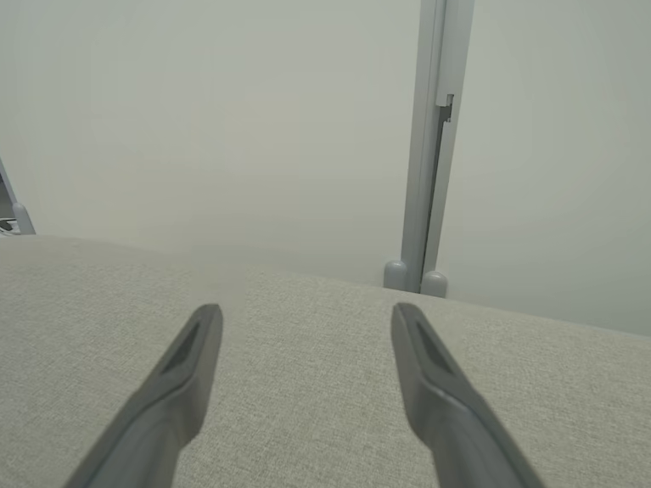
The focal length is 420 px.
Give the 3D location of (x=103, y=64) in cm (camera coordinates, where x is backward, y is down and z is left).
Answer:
(-76.7, -32.9, 41.0)

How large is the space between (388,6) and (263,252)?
45.5 centimetres

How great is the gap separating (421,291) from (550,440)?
18.28 inches

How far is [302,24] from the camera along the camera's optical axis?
0.618 meters

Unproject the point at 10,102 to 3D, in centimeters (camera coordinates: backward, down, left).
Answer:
(-89.2, -31.3, 69.2)

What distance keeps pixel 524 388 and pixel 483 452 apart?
9.61 inches

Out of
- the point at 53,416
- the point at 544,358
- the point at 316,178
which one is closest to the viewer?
the point at 53,416

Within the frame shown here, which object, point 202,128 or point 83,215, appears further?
point 83,215

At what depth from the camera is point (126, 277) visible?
1.381ft

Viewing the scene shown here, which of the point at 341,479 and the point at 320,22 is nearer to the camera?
the point at 341,479

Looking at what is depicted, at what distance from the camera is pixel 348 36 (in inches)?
23.78

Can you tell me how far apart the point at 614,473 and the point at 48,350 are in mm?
381

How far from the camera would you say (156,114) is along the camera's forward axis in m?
0.774

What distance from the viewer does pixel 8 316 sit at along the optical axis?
0.352 m

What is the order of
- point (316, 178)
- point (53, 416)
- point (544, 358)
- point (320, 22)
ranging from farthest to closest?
point (316, 178) → point (320, 22) → point (544, 358) → point (53, 416)

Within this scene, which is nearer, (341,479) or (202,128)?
(341,479)

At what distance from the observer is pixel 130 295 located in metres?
0.384

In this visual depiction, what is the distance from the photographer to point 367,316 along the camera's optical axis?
0.359 metres

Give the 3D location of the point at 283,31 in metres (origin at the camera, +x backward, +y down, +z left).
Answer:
(-0.632, -0.309, 0.063)

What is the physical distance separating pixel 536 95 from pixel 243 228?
1.712ft

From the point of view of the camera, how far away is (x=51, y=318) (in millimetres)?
348

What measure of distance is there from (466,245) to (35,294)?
56.4cm

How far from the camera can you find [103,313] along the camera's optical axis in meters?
0.353
